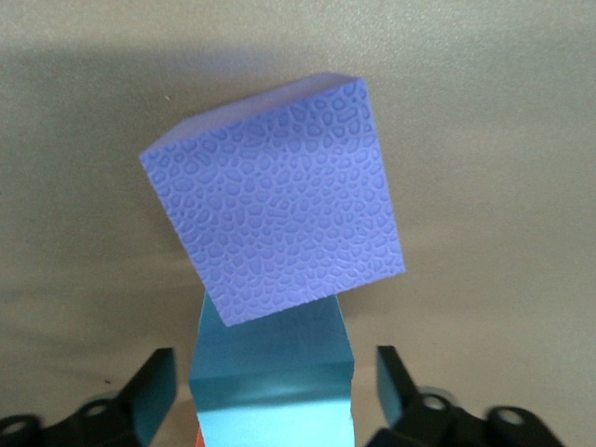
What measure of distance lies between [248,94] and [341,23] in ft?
0.142

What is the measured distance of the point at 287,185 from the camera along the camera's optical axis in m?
0.092

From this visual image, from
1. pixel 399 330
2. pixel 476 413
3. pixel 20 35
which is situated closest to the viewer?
pixel 20 35

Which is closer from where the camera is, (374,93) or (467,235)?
(374,93)

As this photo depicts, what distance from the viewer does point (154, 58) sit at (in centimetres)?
13.2

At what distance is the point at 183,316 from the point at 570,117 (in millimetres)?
203

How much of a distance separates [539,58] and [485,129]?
0.107 ft

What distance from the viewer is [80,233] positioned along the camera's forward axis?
16.0 cm

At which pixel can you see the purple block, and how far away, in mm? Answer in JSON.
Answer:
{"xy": [275, 200], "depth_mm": 93}

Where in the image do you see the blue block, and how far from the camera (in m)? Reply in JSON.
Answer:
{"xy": [275, 367], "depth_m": 0.121}

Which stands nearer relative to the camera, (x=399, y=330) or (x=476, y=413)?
(x=399, y=330)

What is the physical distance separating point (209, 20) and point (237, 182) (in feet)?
0.247

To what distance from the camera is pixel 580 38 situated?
0.466 ft

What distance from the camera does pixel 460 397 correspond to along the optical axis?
23.1cm

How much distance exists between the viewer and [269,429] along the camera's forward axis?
0.129 meters

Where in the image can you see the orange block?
(198,440)

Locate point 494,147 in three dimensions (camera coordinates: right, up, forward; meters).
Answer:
(0.086, 0.034, 0.159)

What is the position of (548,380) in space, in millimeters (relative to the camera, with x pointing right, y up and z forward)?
(161, -101, 231)

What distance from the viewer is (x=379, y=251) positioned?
102mm

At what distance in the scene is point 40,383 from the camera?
7.69 inches
